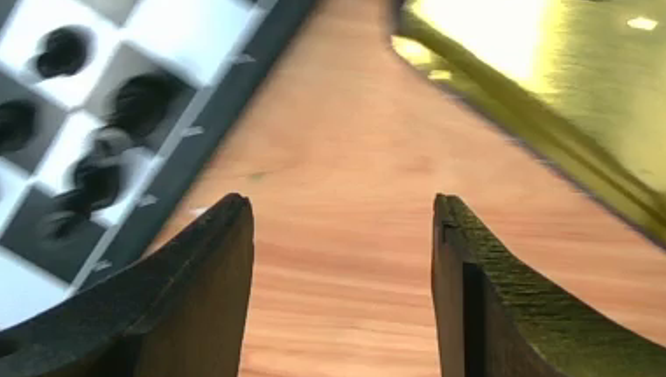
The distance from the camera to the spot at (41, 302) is 288 mm.
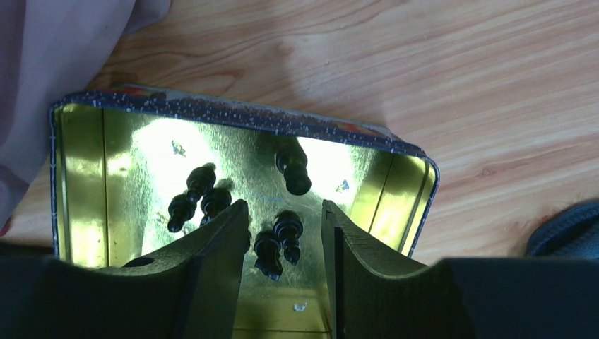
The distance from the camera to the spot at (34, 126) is 117 mm.
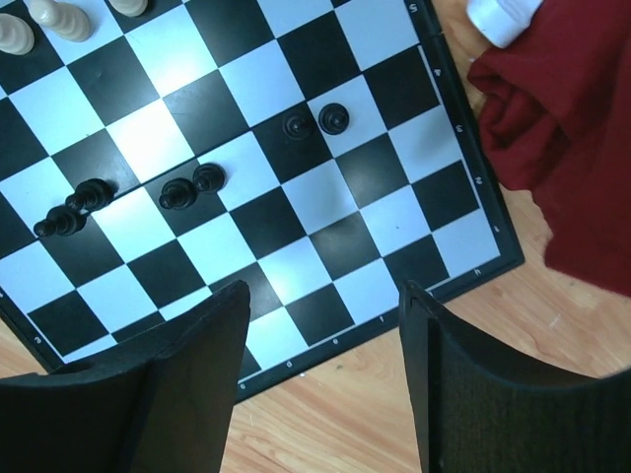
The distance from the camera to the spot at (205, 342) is 101 mm.
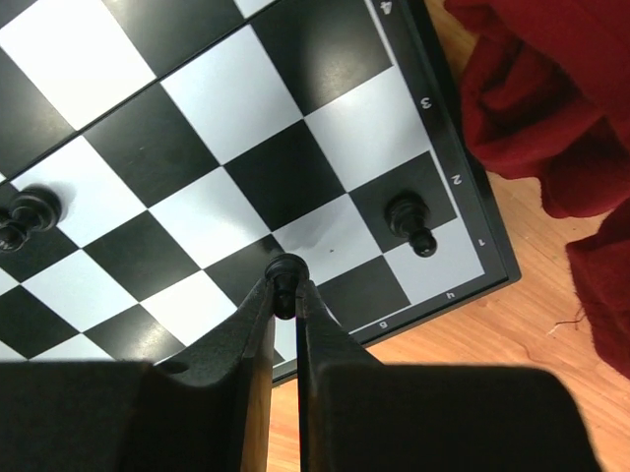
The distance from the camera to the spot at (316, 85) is 130 mm.
